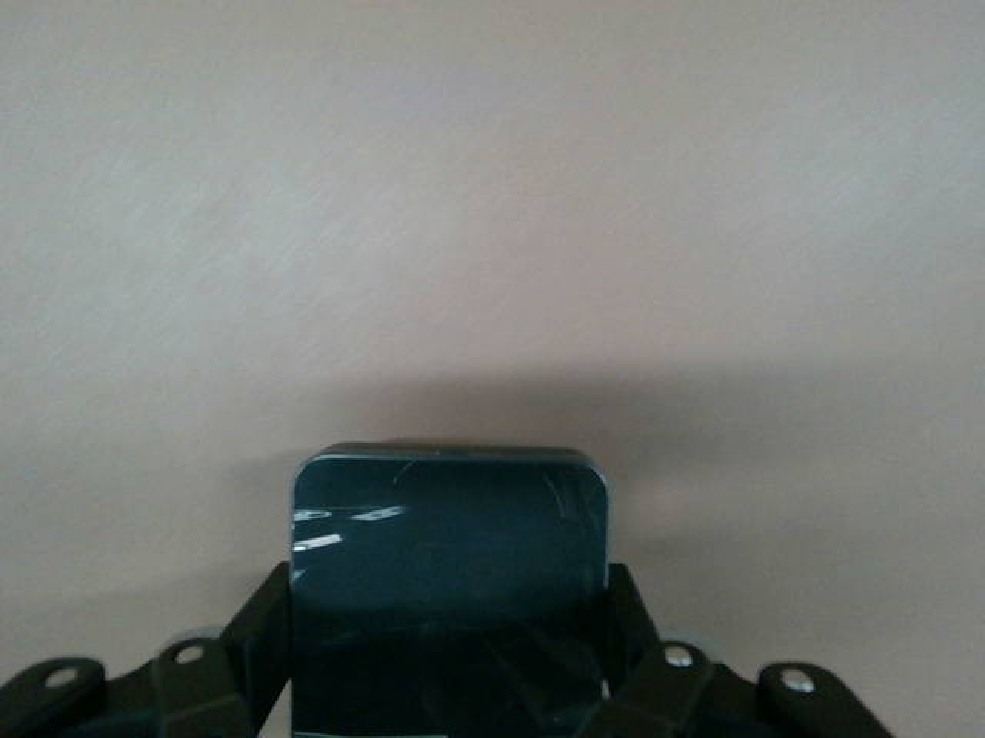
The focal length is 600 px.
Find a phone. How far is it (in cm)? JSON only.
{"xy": [450, 565], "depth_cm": 13.6}
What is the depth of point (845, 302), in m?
0.182
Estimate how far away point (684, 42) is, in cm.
17.2
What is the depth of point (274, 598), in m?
0.133
